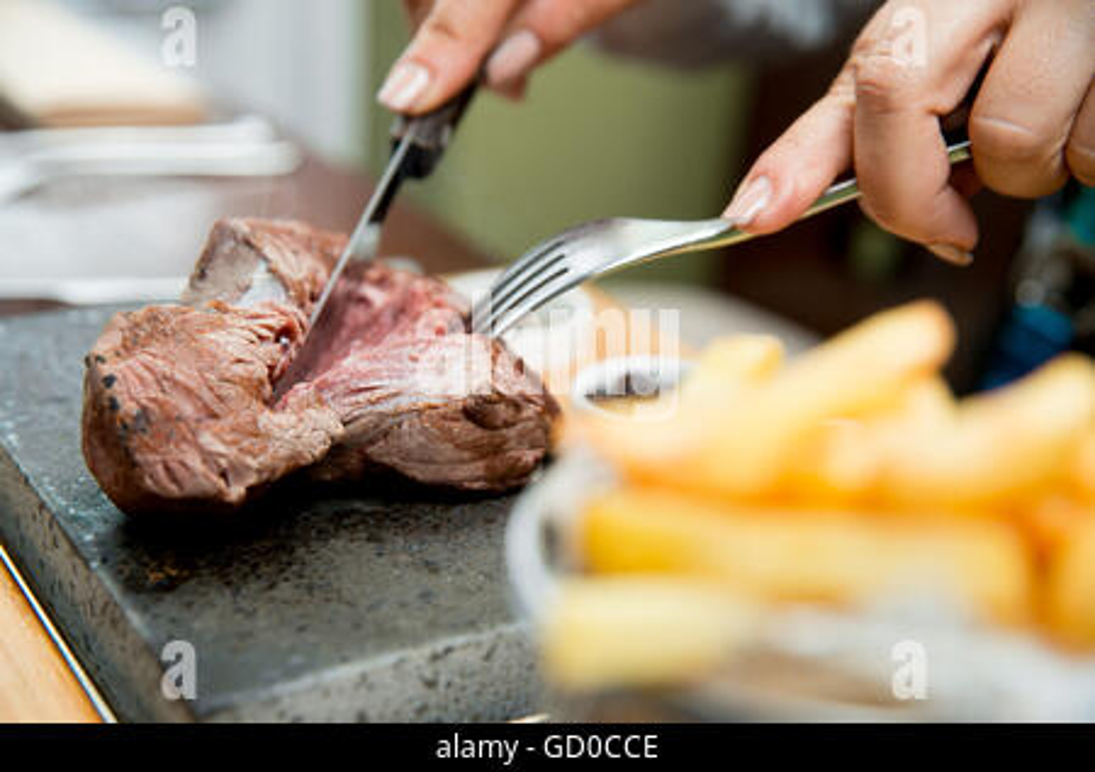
I need the actual distance from the steak at (327,405) to the fork handle at (816,208), not the on-screen one.
[A] 87 mm
[B] 35 mm
[C] 137 mm
[D] 55 mm
[C]
What's the camera's distance to the french fry at (809,551)?
[A] 296 mm
[B] 510 mm
[A]
Quick one: depth of the knife at (371,222)?
[A] 735 mm
[B] 358 mm
[C] 513 mm
[D] 250 mm
[C]
What distance separates the fork from the camera?
[A] 223 mm
[B] 112 mm
[C] 444 mm
[D] 56 mm
[C]
Between the fork handle at (816,208) and the point at (405,663), which is at greater depth?
[A] the fork handle at (816,208)
[B] the point at (405,663)
[A]
